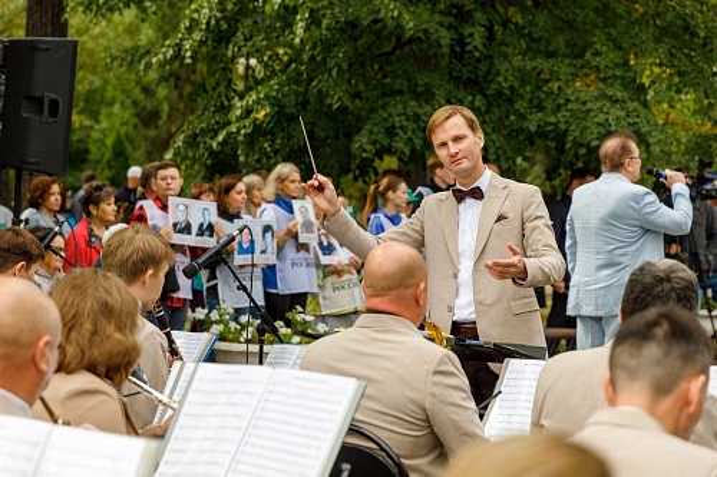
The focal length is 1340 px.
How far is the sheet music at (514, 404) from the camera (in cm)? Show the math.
Edge pixels: (518, 358), (499, 439)
Actual size across the view ~ 31.8 cm
Size in the image = sqrt((518 - 499)**2 + (439 - 358)**2) = 83 px
Depth = focal length * actual size / size in the image = 1340 * 31.8 / 83 = 513.4 cm
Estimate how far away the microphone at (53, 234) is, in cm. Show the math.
Edge pixels: (64, 222), (42, 246)
Actual size across the view ~ 22.3 cm
Size in the image = sqrt((64 - 42)**2 + (246 - 222)**2) = 33 px
Depth = focal length * actual size / size in the image = 1340 * 22.3 / 33 = 905.5 cm
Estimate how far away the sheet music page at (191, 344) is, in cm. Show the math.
Edge pixels: (173, 337), (215, 337)
Actual size across the view ~ 20.0 cm
Size in the image = 215 - 173 = 42 px
Depth = focal length * actual size / size in the image = 1340 * 20.0 / 42 = 638.1 cm
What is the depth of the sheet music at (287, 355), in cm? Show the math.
Edge pixels: (263, 364), (306, 346)
Actual size across the view ~ 19.4 cm
Size in the image = sqrt((306 - 263)**2 + (364 - 346)**2) = 47 px
Depth = focal length * actual size / size in the image = 1340 * 19.4 / 47 = 553.1 cm
